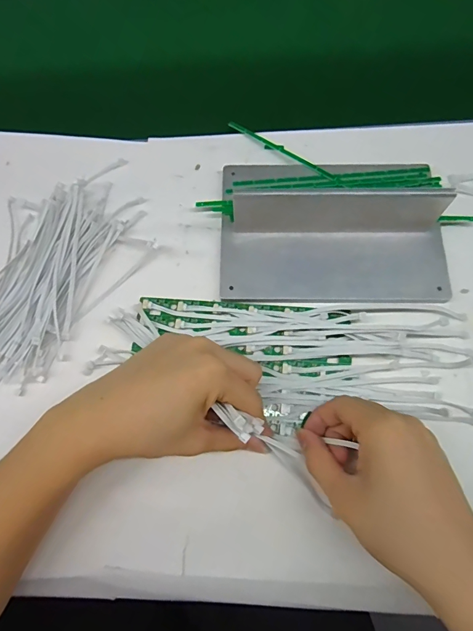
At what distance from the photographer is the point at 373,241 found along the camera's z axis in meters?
0.352

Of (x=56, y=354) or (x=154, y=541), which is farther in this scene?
(x=56, y=354)

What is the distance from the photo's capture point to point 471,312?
1.111ft

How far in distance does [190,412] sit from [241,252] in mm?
161

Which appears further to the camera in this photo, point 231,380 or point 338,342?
point 338,342

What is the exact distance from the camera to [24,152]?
0.394 metres

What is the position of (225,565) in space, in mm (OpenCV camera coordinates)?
(-8, 186, 287)

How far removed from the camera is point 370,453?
237mm

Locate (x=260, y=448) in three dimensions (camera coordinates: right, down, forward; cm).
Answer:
(1.9, 10.2, 29.8)

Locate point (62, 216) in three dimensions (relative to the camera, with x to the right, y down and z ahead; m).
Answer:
(-0.166, -0.094, 0.368)

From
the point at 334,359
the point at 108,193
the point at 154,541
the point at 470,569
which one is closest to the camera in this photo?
the point at 470,569

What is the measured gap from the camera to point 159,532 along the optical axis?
290 millimetres

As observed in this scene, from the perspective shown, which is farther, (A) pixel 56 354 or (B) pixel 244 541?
(A) pixel 56 354

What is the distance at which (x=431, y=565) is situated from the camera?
209 millimetres

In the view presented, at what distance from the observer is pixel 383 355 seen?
1.068ft

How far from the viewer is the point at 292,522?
289 mm

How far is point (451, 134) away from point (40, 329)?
1.452 ft

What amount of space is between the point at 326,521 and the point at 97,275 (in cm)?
28.0

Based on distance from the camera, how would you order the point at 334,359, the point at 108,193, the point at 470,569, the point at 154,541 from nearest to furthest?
1. the point at 470,569
2. the point at 154,541
3. the point at 334,359
4. the point at 108,193

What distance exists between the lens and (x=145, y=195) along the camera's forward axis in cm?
38.3

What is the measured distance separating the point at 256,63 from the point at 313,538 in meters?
0.818

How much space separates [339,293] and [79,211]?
0.253m

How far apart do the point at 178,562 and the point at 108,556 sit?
53 mm
